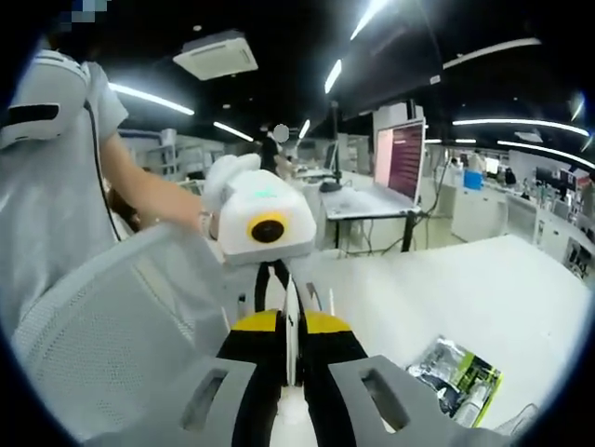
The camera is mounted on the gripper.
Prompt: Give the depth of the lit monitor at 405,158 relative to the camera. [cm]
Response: ~48.3cm

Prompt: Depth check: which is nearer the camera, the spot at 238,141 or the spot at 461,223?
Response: the spot at 461,223

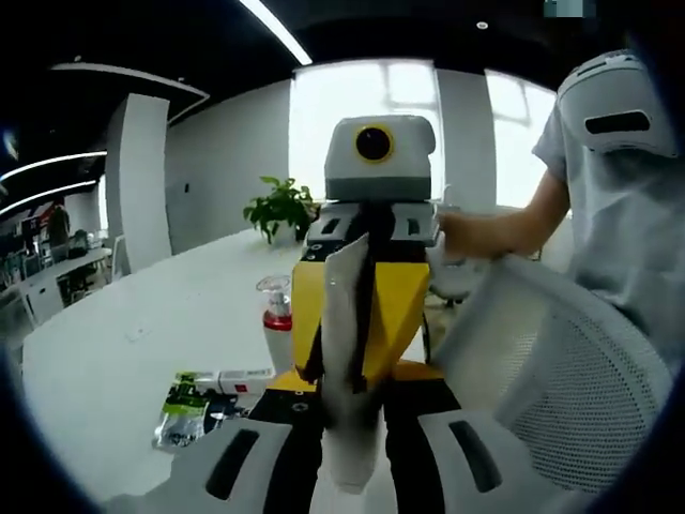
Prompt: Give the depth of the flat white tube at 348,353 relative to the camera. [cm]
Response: ~6.6cm

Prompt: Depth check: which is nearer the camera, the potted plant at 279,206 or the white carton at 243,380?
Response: the white carton

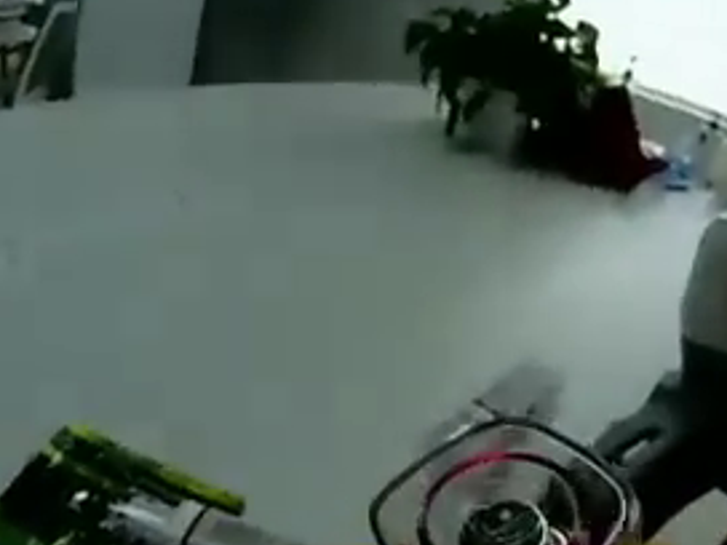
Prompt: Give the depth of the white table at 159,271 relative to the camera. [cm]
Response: ~45.8cm

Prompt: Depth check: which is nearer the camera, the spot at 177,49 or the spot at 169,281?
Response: the spot at 169,281

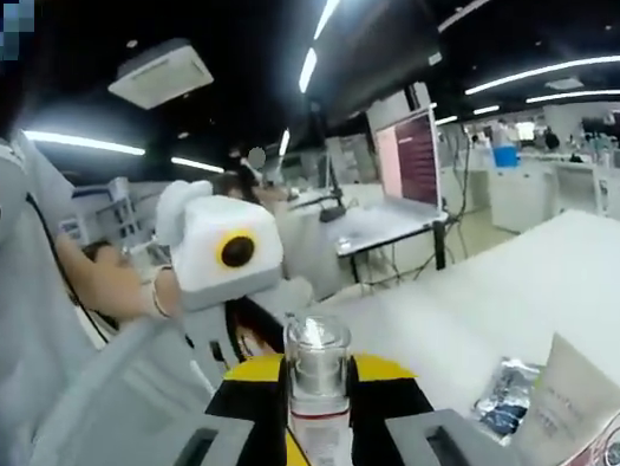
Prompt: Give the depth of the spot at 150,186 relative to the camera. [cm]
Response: ~453.8cm

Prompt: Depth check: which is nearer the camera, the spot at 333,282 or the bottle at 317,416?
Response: the bottle at 317,416

